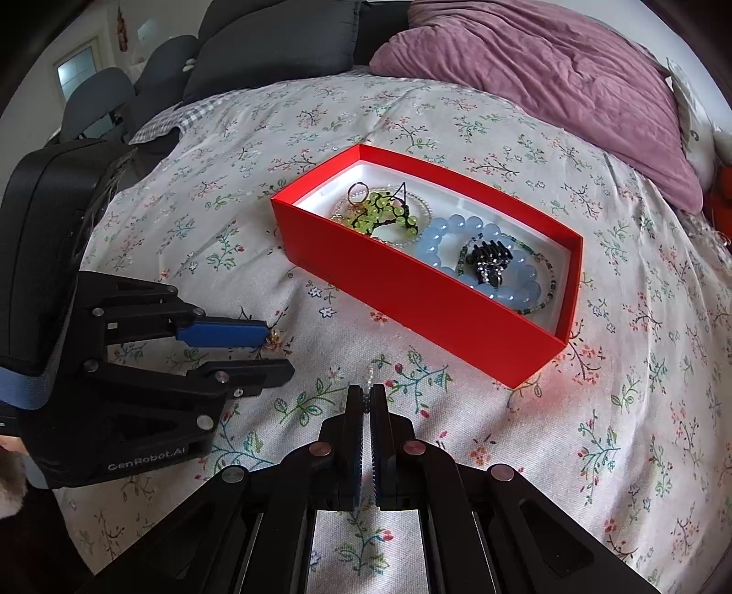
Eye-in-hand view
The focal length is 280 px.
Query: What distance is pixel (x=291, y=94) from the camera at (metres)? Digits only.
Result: 0.385
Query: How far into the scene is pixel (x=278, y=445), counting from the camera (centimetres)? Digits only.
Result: 13.5
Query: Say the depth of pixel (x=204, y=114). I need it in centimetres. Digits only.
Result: 52.0
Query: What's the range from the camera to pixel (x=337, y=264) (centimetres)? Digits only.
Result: 16.3
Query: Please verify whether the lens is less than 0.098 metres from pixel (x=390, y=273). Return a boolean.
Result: False
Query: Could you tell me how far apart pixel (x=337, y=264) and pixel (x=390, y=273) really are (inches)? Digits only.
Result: 1.5
